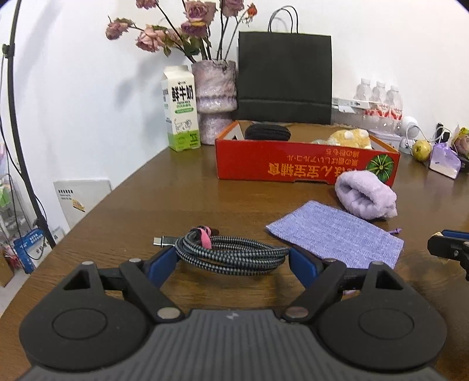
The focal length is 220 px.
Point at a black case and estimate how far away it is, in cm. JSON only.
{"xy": [268, 132], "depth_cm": 32.6}
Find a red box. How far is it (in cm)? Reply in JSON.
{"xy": [293, 170], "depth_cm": 34.4}
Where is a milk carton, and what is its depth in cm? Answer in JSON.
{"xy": [180, 108], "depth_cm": 51.8}
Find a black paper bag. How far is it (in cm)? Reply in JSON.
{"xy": [284, 76], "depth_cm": 49.7}
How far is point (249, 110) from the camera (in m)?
0.548
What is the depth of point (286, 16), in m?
0.493
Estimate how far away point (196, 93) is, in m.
0.533
